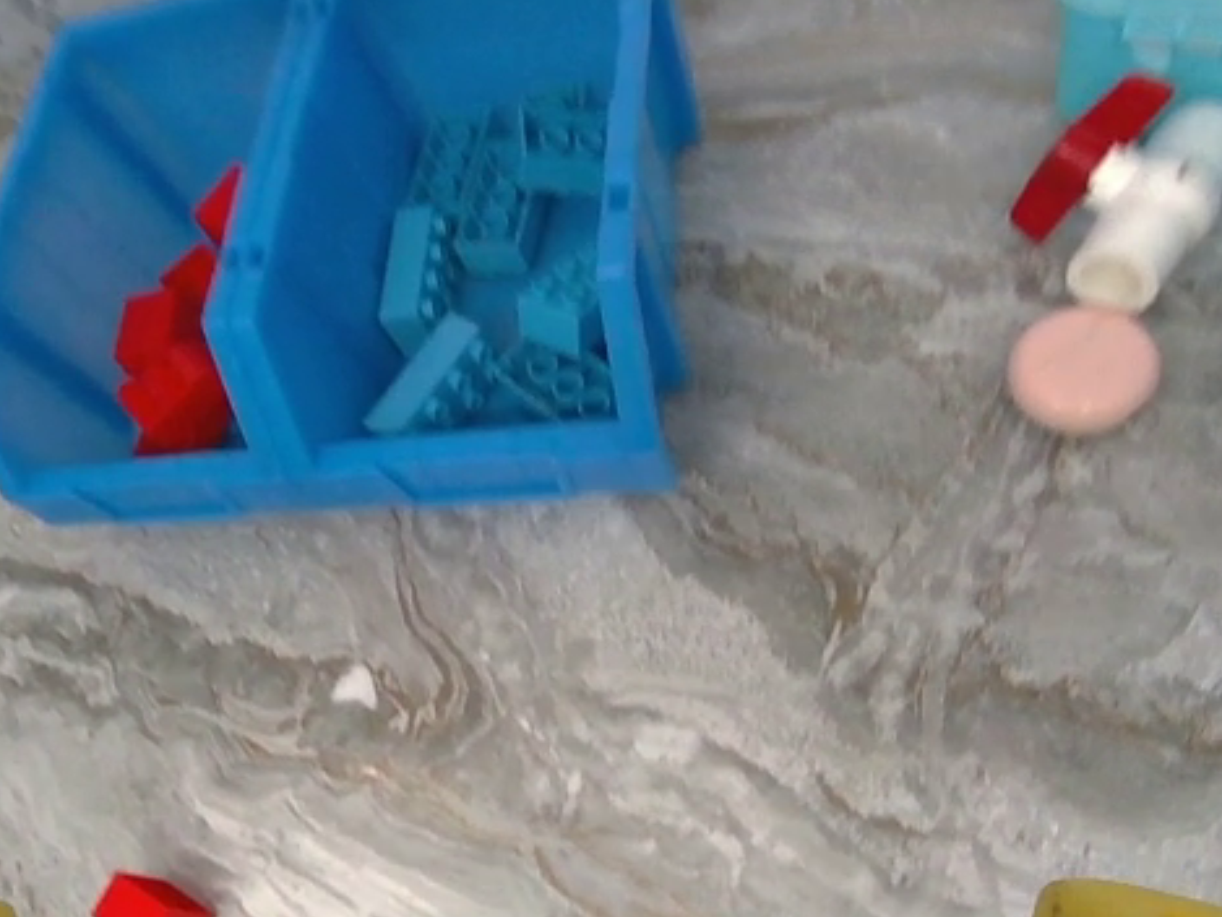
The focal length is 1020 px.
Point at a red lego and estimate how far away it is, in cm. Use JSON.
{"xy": [144, 915], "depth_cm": 38.2}
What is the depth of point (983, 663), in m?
0.349
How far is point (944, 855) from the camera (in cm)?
32.9
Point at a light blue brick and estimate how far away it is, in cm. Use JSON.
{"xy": [446, 381], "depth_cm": 43.5}
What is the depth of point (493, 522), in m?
0.438
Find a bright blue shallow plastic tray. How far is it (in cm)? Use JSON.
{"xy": [308, 71], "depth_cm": 42.4}
